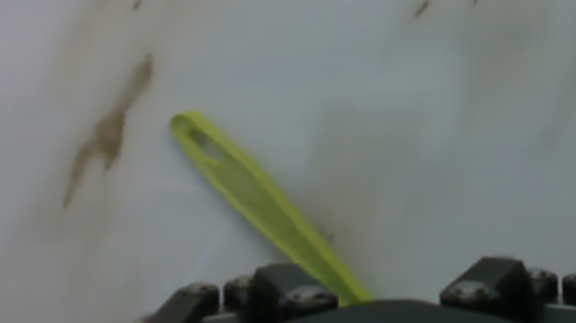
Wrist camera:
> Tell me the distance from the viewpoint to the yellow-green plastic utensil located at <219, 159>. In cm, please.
Roughly 28.1 cm.
